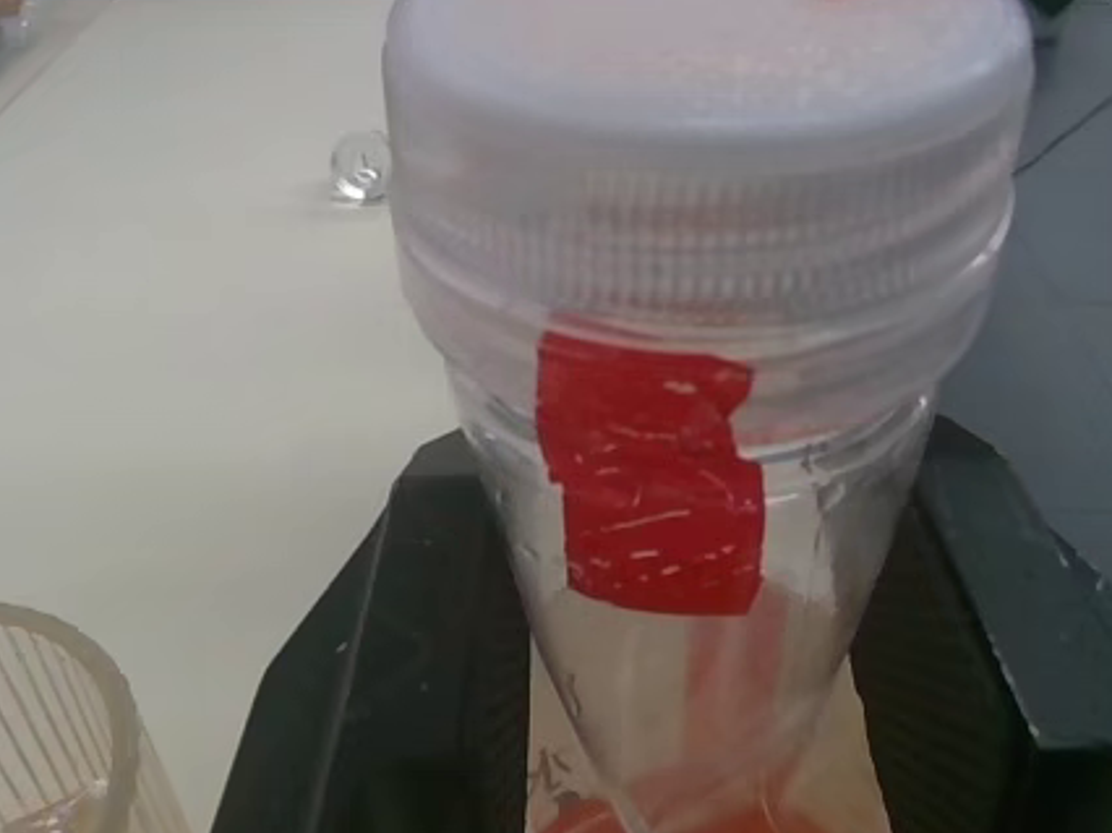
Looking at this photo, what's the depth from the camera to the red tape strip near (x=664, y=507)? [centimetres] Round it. Its depth is about 6 cm.
